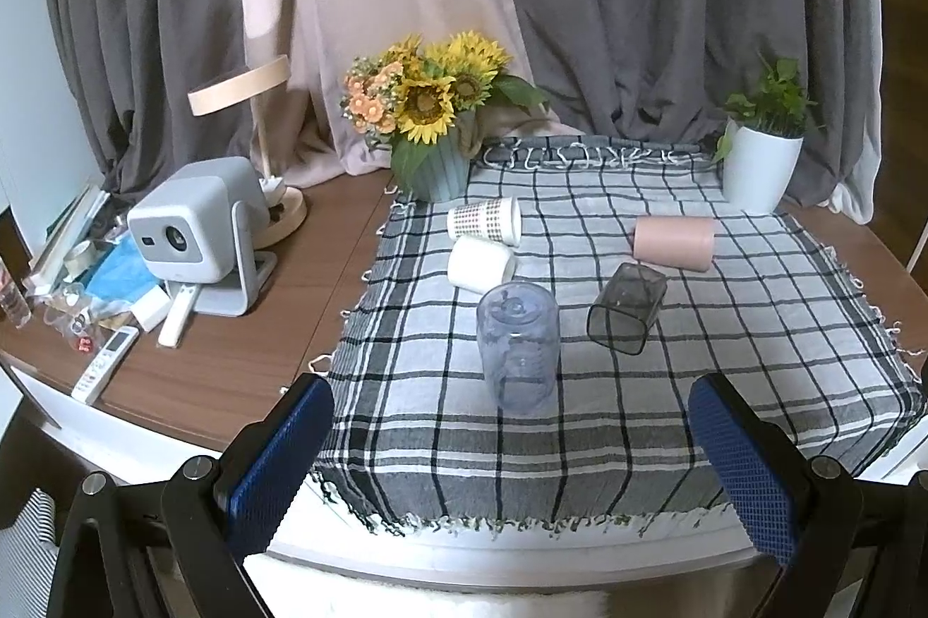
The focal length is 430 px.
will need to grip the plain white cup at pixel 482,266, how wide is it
0.077 meters
